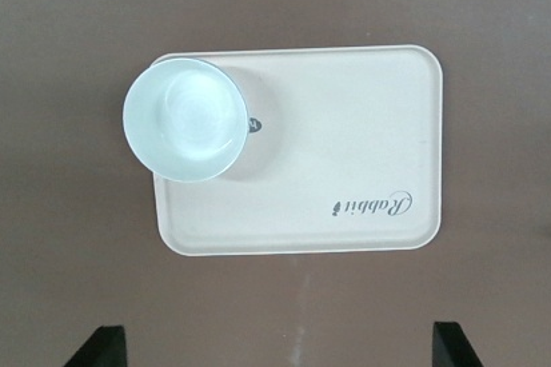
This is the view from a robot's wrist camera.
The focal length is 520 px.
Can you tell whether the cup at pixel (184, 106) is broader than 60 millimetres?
Yes
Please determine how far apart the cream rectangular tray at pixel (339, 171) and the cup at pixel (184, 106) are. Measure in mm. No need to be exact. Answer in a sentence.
Measured in 3D, the distance from the cream rectangular tray at pixel (339, 171) to the cup at pixel (184, 106) is 176 millimetres.
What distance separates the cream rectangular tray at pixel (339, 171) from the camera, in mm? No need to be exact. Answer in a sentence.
In camera coordinates, the cream rectangular tray at pixel (339, 171) has a depth of 557 millimetres.
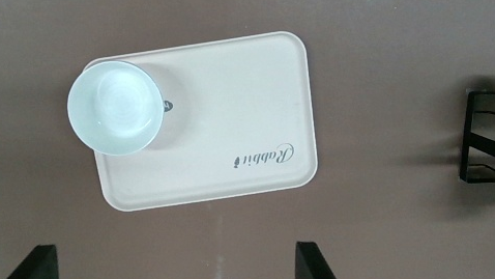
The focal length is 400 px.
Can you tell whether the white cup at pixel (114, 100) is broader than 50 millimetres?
Yes
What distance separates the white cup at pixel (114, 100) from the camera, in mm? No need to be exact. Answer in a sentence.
In camera coordinates, the white cup at pixel (114, 100) has a depth of 538 millimetres.
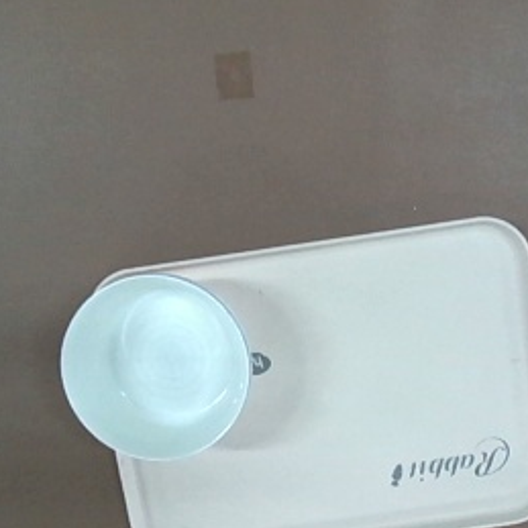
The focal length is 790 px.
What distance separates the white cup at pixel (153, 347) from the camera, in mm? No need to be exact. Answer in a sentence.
In camera coordinates, the white cup at pixel (153, 347) has a depth of 537 millimetres.
